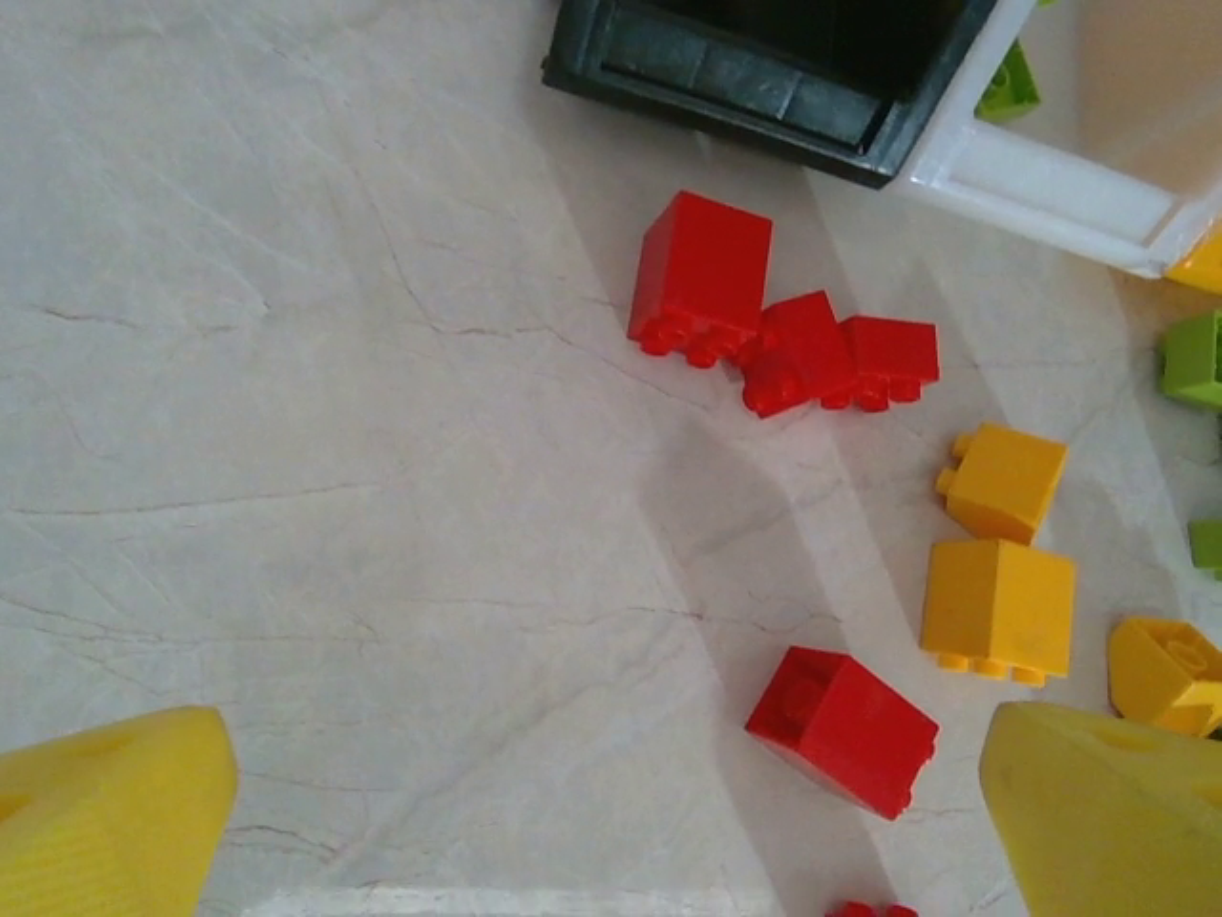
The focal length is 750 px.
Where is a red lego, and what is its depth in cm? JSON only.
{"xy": [833, 721], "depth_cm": 21.2}
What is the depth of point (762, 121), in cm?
23.4
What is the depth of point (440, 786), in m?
0.209
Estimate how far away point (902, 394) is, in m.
0.243
